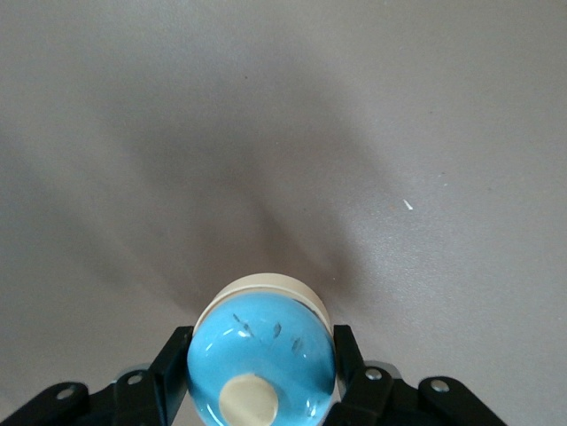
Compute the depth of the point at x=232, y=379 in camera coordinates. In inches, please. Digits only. 4.5
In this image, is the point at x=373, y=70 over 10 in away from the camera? no
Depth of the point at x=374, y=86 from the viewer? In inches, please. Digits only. 6.6
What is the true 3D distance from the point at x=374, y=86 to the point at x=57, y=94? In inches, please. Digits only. 6.5
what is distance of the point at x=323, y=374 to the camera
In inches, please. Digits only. 4.8
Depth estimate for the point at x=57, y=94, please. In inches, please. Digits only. 7.0
